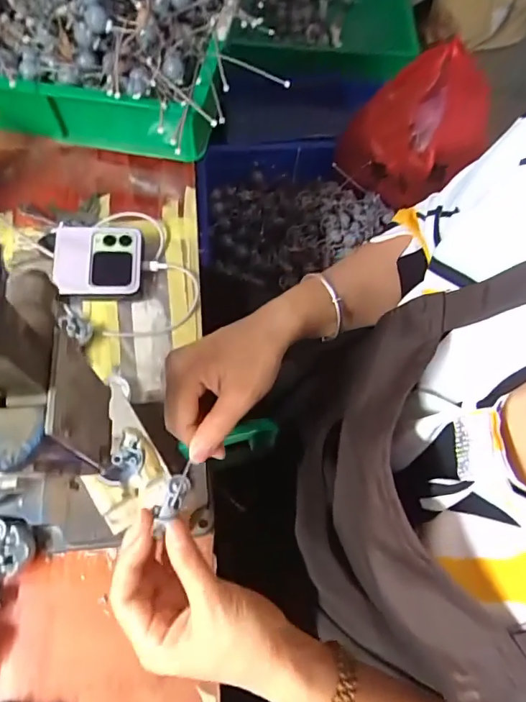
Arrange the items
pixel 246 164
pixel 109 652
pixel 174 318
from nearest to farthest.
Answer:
1. pixel 109 652
2. pixel 174 318
3. pixel 246 164

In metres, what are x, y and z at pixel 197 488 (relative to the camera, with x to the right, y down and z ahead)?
(-0.054, 0.113, 0.401)

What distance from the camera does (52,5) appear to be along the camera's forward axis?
540mm

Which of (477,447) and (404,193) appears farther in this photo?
(404,193)

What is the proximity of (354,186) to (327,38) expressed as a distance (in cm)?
66.4

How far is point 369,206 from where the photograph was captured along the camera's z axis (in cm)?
109.0

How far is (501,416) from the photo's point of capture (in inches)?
9.87

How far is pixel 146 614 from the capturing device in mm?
294

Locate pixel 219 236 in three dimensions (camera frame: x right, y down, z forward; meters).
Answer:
(-0.098, -0.256, 1.092)

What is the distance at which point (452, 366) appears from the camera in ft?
0.94

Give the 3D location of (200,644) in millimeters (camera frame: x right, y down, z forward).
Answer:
(-37, 175, 290)

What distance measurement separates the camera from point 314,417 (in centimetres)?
60.3

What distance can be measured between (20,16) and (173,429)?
52.7 centimetres

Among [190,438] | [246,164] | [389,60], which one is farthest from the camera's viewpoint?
[389,60]

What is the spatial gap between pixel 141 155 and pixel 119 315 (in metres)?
0.23

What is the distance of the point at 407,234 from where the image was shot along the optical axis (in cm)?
44.4

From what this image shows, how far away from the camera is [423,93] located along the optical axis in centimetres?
92.9

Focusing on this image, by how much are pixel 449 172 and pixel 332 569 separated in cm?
86.0

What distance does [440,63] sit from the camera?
2.937ft

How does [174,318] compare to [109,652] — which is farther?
[174,318]

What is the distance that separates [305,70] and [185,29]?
1.910ft

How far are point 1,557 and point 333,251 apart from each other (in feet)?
2.41

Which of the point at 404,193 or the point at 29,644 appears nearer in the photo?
the point at 29,644
